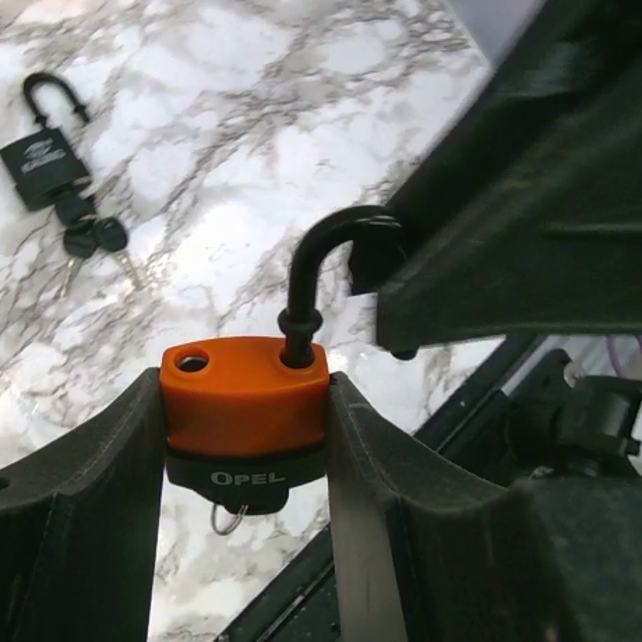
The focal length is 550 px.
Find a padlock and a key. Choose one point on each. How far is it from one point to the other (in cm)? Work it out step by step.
Padlock: at (246, 415), depth ≈ 13.2 cm
Key: at (109, 233), depth ≈ 44.3 cm
Difference across the image ≈ 15.5 cm
Depth difference = 44.3 − 13.2 = 31.1 cm
Total distance = √(difference across the image² + depth difference²) = √(15.5² + 31.1²) = 34.7 cm
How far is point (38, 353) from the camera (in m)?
0.422
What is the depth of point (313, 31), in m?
0.544
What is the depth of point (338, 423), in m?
0.112
